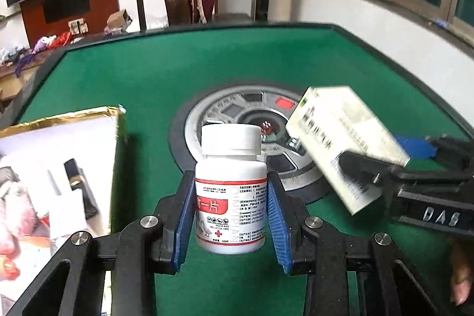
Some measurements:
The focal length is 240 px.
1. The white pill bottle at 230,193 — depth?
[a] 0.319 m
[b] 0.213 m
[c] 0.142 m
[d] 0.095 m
[d] 0.095 m
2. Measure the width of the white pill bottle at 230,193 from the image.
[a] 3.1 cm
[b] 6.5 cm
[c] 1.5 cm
[a] 3.1 cm
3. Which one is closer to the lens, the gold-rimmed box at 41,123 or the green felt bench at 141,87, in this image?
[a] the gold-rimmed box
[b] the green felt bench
[a] the gold-rimmed box
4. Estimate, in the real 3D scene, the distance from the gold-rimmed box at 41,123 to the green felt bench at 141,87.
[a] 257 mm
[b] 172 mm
[b] 172 mm
